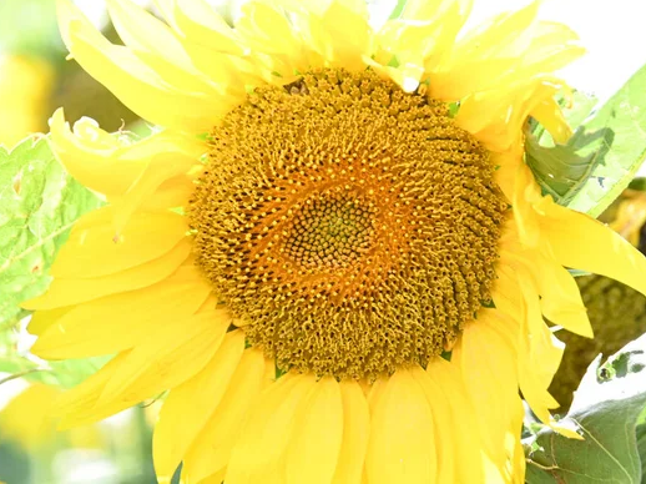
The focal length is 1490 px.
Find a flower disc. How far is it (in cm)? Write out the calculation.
Location: (347, 225)
Edges: (225, 120), (464, 319)
Apparent size = √((464 - 225)² + (319 - 120)²) = 311 px
Actual size ≈ 14.1 cm
Depth = focal length · actual size / apparent size = 1490 · 14.1 / 311 = 67.6 cm
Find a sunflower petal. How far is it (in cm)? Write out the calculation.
Location: (122, 318)
Edges: (33, 352), (208, 286)
Apparent size = √((208 - 33)² + (352 - 286)²) = 187 px
Actual size ≈ 8.7 cm
Depth = focal length · actual size / apparent size = 1490 · 8.7 / 187 = 69.3 cm
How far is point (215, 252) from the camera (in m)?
0.695
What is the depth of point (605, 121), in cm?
61.2
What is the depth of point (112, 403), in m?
0.679
